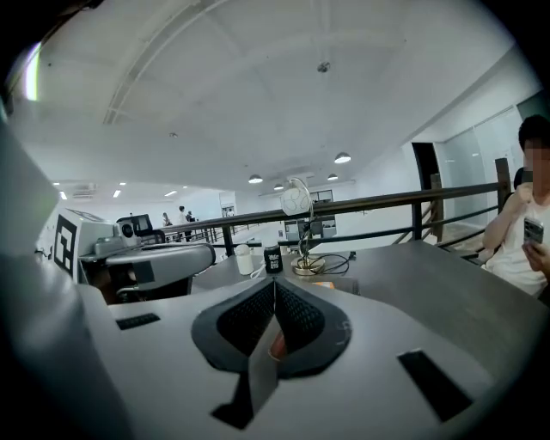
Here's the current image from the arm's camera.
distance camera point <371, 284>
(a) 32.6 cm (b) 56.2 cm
(a)
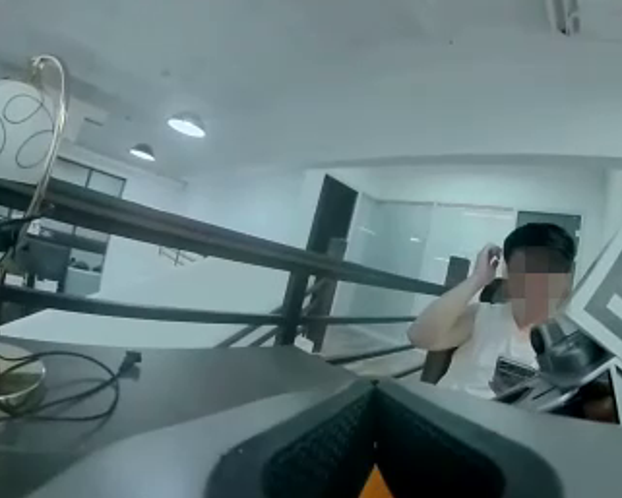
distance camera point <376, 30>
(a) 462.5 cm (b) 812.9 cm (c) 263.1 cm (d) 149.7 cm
(c)
